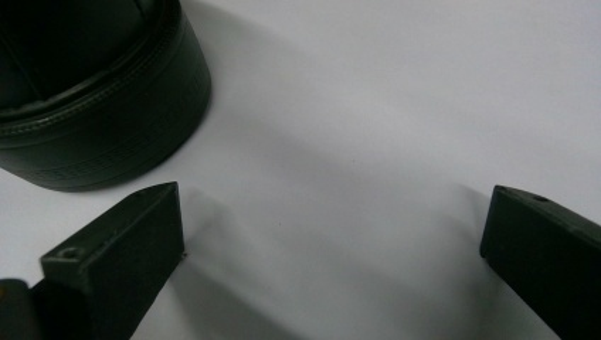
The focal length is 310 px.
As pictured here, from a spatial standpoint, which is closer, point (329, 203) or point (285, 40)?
point (329, 203)

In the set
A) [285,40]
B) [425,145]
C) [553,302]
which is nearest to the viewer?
[553,302]

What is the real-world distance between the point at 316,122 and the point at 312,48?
0.039m

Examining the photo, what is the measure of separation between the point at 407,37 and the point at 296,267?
111 millimetres

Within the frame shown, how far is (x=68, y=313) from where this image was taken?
51 mm

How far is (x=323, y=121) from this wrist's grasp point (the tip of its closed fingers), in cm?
2.8

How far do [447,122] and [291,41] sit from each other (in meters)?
0.074

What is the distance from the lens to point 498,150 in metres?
0.112

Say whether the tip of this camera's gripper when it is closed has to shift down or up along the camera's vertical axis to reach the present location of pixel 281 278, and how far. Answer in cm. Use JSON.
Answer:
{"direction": "down", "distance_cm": 2.4}

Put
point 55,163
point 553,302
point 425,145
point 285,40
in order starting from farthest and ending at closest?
point 285,40, point 425,145, point 55,163, point 553,302

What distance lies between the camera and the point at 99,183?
104 mm

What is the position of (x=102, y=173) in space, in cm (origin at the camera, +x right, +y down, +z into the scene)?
(-6.4, 0.1, 9.9)

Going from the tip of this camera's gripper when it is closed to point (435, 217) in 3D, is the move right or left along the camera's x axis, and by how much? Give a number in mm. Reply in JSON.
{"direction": "right", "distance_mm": 36}

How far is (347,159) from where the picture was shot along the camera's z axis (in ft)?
0.363

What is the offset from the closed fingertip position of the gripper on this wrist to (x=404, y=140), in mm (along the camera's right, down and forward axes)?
(30, -19, 1)

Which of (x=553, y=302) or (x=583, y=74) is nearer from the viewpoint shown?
(x=553, y=302)

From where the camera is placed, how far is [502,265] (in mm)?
78

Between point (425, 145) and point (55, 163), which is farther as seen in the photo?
point (425, 145)

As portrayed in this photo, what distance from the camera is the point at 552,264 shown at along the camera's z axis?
6.5cm

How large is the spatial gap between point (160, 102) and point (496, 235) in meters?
0.103

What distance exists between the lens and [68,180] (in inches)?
3.84

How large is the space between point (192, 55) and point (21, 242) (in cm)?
8.3

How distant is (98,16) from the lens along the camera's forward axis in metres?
0.075

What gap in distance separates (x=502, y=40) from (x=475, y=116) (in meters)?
0.047

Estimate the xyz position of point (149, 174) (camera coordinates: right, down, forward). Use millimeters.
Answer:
(-53, 1, 109)

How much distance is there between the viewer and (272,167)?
4.31 inches

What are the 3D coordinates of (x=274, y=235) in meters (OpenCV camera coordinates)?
(-0.008, 0.021, 0.099)
